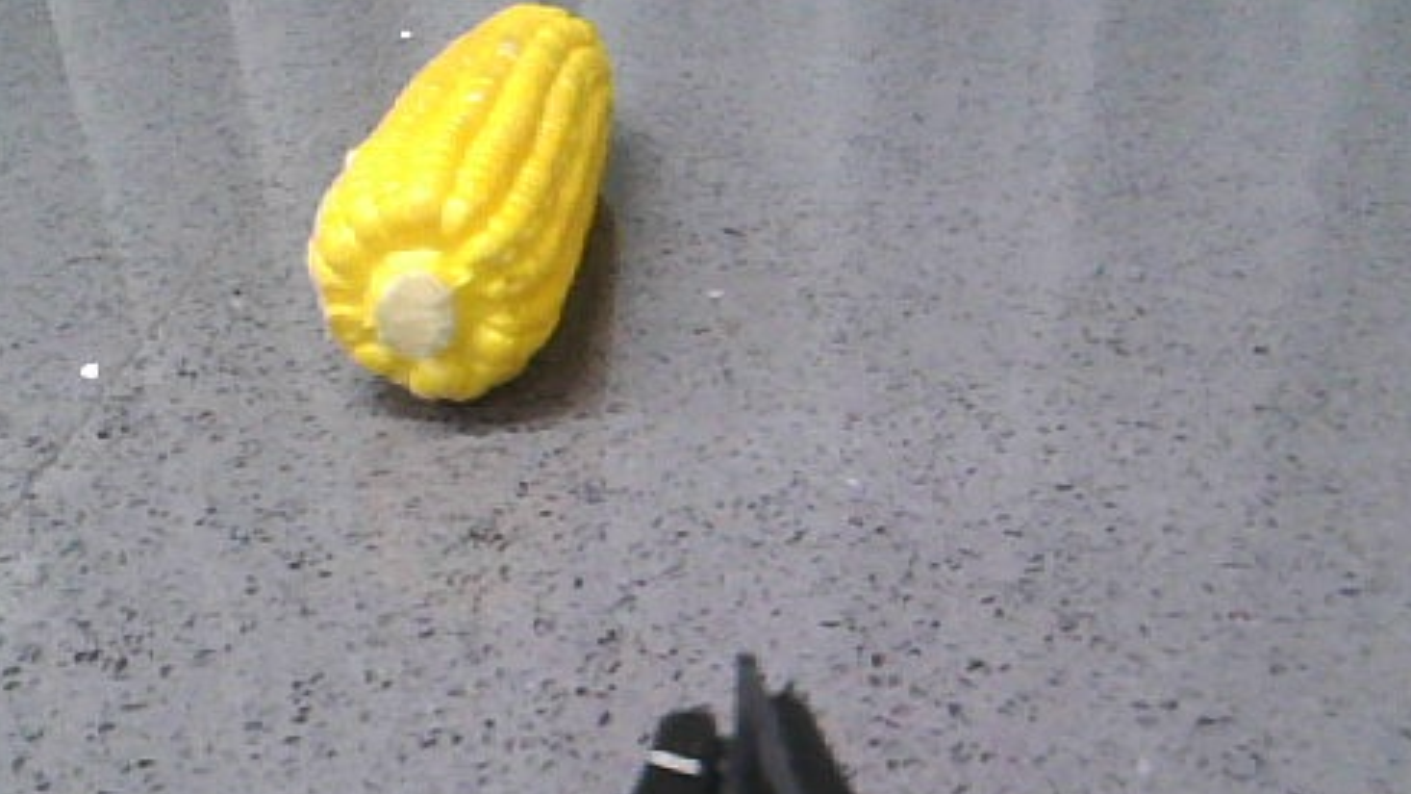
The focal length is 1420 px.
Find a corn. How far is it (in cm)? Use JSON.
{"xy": [451, 226], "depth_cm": 25.2}
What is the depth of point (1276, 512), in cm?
25.1
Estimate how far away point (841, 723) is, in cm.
20.6
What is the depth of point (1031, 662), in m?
0.218
